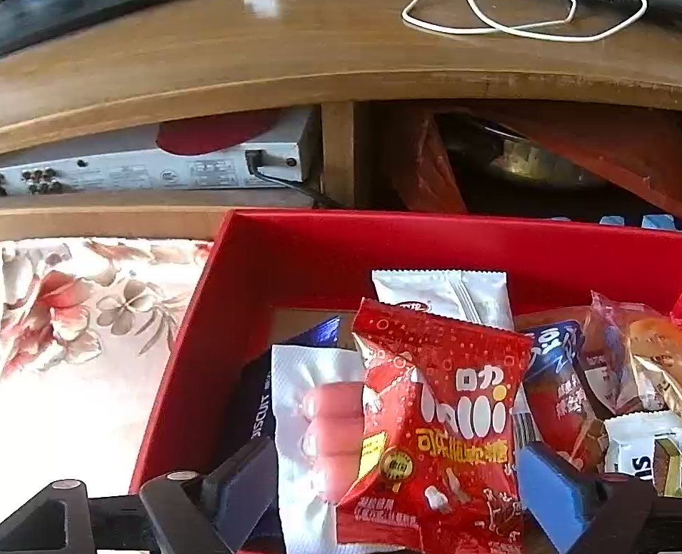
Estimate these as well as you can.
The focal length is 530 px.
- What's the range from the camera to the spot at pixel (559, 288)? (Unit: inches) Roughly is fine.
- 11 in
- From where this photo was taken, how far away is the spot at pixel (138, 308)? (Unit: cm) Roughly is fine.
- 33 cm
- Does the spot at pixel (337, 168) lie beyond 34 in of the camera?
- no
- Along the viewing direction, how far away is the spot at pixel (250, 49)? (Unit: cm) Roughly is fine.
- 30 cm
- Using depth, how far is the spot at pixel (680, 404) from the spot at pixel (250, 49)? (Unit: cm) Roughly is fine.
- 30 cm
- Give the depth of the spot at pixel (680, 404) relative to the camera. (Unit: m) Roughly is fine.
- 0.20 m
